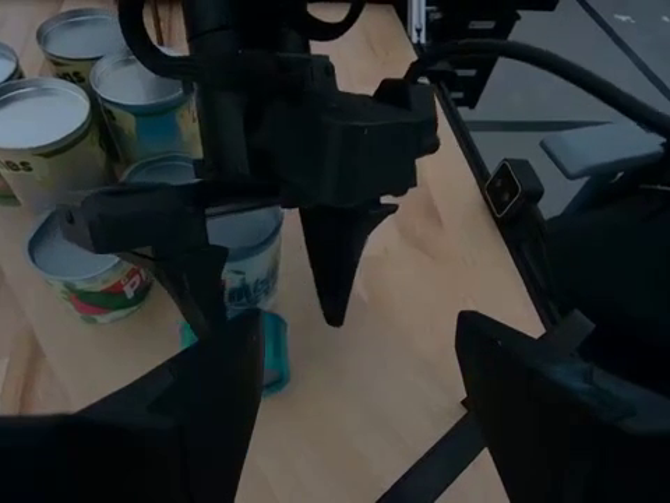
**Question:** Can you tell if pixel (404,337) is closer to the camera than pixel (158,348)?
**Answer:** no

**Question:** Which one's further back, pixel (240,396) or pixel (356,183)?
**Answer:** pixel (356,183)

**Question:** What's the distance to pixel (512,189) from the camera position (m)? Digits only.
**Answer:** 0.419

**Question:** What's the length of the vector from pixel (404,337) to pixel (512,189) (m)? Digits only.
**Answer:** 0.172

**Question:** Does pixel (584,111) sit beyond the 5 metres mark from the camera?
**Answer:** no

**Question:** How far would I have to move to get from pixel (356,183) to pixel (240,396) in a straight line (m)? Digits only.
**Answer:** 0.113

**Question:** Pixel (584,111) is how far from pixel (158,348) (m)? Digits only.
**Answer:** 2.098

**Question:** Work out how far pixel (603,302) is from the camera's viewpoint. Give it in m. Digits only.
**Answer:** 0.434

